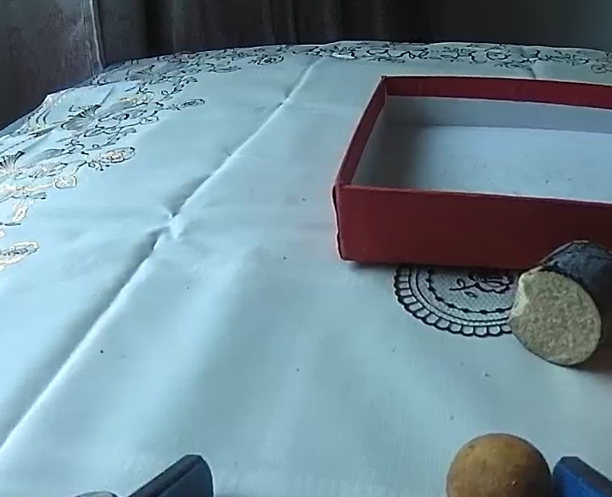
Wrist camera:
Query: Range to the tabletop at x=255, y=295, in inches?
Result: about 9.4 in
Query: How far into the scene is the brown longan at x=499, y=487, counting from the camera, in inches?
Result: about 5.0 in
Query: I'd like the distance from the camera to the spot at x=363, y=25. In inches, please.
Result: about 46.4 in
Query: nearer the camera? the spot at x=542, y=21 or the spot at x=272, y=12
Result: the spot at x=272, y=12
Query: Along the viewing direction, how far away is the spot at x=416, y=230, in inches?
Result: about 9.1 in
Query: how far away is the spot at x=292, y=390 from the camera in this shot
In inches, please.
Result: about 7.5 in
